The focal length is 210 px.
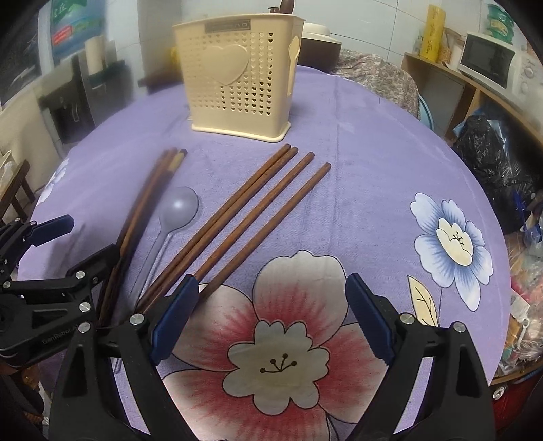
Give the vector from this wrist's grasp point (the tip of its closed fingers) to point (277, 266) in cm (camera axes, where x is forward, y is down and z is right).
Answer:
(1.5, -0.3, 0.3)

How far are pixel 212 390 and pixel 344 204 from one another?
18.1 centimetres

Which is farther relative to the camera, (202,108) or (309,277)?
(202,108)

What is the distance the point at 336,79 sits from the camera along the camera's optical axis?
430 millimetres

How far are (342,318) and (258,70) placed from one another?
231mm

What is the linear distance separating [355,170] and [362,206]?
5.5cm

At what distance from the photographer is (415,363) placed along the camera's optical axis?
0.043m

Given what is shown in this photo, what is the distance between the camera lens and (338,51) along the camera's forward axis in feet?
1.728

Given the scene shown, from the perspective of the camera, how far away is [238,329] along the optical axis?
11.6cm

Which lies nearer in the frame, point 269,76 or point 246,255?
point 246,255

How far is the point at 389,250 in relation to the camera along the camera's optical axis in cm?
15.5

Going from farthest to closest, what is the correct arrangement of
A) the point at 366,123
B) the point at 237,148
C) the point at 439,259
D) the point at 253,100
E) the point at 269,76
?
the point at 366,123 → the point at 237,148 → the point at 253,100 → the point at 269,76 → the point at 439,259

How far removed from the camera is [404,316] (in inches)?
2.67

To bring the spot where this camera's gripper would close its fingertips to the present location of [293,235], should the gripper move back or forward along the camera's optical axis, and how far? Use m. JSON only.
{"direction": "forward", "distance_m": 0.031}

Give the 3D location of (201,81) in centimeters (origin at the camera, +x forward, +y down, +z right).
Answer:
(19.7, -16.3, -8.3)

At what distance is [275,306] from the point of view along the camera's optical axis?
0.127 metres

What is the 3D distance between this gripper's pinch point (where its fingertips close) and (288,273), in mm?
16

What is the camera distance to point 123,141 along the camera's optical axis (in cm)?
24.5

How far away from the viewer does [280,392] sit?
0.092 metres

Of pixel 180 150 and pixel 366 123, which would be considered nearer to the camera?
pixel 180 150

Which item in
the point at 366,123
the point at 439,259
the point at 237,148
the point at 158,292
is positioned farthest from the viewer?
the point at 366,123

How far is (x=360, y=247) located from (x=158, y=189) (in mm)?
193

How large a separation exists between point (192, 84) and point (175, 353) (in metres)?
0.272

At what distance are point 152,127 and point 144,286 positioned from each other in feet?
0.848

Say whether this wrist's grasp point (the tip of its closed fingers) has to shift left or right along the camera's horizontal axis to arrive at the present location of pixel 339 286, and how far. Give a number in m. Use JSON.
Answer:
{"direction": "right", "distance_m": 0.047}

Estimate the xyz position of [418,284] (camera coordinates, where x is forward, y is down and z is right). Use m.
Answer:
(0.135, 0.053, 0.121)

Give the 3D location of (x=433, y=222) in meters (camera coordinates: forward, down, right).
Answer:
(0.175, 0.004, 0.173)
